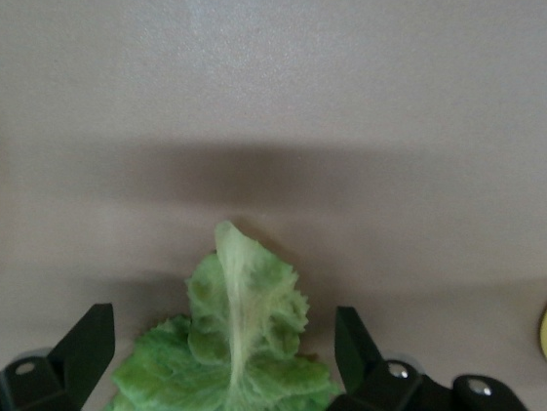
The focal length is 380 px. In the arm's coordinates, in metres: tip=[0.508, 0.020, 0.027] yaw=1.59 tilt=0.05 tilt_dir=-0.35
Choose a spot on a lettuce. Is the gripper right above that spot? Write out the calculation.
Lettuce: at (227, 357)
Spot straight below the gripper: (230, 301)
Gap right in the picture ~ -0.003 m
Gap up in the picture ~ -0.035 m
Picture right, in the arm's axes = (cos(yaw), sin(yaw)) = (cos(1.59), sin(1.59)) = (-0.019, 1.000)
Picture up, in the arm's axes = (-sin(yaw), cos(yaw)) = (-1.000, -0.019)
Move = gap right * picture right + gap up * picture up = -0.003 * (-0.019, 1.000) + (-0.035) * (-1.000, -0.019) = (0.035, -0.002) m
New position = tip + move = (0.508, 0.020) + (0.035, -0.002) = (0.543, 0.018) m
Length of the move = sqrt(0.035**2 + (-0.002)**2) = 0.035 m
Lined up (within 0.02 m)? 0.035 >= 0.02, so no
